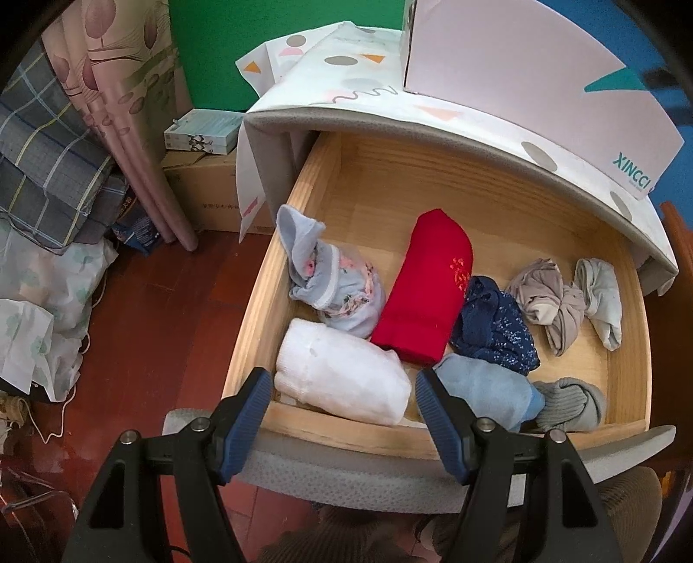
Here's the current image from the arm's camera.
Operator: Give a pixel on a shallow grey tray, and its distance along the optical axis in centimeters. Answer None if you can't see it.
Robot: None
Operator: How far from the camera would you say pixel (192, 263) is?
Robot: 60.0 centimetres
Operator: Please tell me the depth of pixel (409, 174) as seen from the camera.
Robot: 28.5 centimetres
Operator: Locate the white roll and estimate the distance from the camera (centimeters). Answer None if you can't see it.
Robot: (342, 372), 16.3 centimetres
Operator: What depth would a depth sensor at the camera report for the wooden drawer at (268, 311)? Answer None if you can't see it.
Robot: 15.5 centimetres
